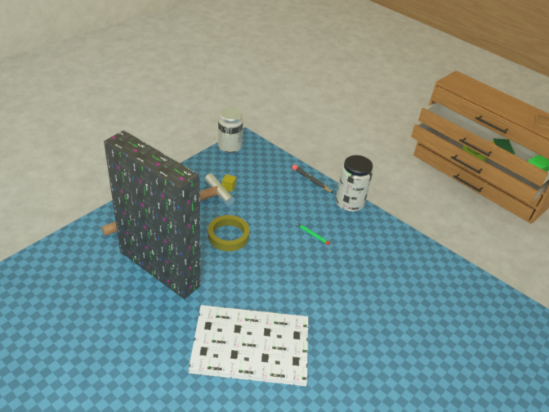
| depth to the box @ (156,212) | 112.1 centimetres |
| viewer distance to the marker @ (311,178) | 156.8 centimetres |
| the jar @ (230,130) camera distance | 158.3 centimetres |
